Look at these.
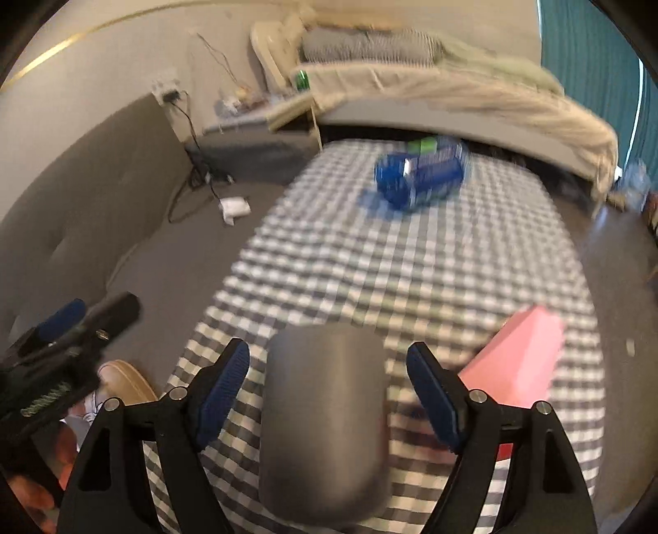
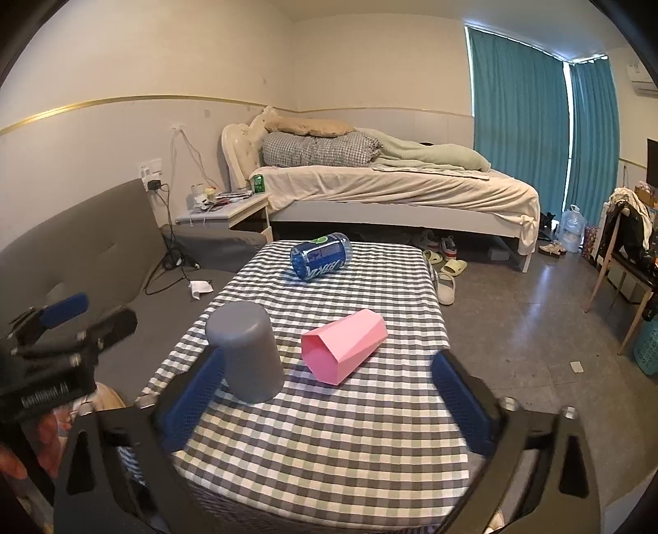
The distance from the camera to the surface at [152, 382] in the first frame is 15.1 inches.
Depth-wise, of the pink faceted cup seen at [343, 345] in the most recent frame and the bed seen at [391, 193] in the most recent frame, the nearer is the pink faceted cup.
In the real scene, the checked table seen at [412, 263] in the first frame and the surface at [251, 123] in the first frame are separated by 37.2 inches, point to point.
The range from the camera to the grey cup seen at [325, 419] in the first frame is 3.6 inches.
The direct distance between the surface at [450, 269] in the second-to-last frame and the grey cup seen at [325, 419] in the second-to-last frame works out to 7.1 inches.
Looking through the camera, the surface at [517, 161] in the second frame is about 86.6 inches away.
